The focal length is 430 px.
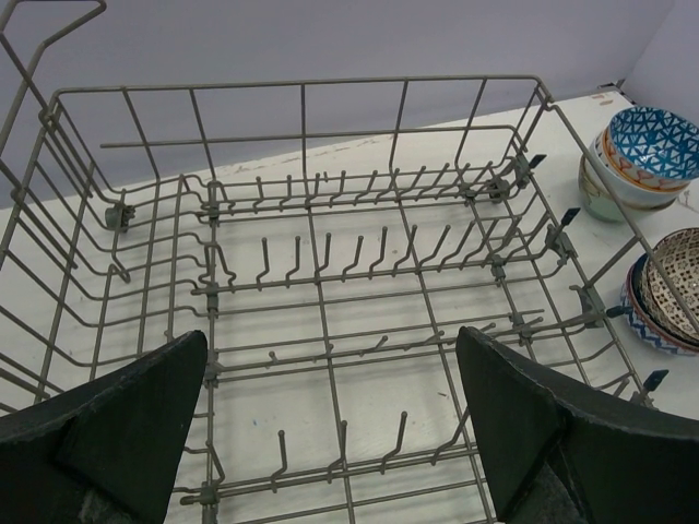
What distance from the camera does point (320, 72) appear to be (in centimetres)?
53.9

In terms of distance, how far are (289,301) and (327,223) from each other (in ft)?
0.388

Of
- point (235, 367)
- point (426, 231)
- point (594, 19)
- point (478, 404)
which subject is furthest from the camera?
point (594, 19)

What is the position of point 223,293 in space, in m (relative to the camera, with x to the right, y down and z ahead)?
(-0.145, 0.030, 0.462)

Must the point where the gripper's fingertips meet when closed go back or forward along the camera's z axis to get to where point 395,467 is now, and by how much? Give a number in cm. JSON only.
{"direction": "forward", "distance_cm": 20.6}

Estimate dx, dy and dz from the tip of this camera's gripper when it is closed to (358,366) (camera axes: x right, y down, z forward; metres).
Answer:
(0.010, 0.074, 0.268)

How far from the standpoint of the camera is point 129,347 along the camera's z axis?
41.2 centimetres

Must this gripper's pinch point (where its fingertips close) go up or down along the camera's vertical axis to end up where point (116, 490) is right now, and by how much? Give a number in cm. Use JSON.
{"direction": "down", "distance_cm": 2.3}

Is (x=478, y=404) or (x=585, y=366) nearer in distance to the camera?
(x=478, y=404)

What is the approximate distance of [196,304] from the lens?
446 millimetres

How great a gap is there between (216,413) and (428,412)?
0.195m

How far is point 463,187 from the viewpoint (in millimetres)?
544

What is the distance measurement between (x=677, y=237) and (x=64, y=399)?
53.7 centimetres

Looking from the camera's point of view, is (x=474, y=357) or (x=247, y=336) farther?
(x=247, y=336)

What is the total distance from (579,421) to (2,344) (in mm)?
521

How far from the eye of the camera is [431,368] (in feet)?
1.370

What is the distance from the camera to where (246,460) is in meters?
0.369

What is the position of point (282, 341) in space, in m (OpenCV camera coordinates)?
(-0.076, 0.077, 0.436)

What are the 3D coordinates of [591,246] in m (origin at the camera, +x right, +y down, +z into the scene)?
(0.295, -0.024, 0.530)

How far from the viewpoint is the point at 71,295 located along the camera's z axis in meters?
0.436

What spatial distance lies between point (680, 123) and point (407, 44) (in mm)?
351

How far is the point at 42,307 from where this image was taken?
440mm

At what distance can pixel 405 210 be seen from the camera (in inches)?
21.12

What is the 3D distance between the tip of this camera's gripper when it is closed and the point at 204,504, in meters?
0.268

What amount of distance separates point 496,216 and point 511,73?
0.283 m

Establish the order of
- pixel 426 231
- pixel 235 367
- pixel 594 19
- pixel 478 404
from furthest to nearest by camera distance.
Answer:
pixel 594 19 > pixel 426 231 > pixel 235 367 > pixel 478 404

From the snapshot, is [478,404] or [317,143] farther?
[317,143]
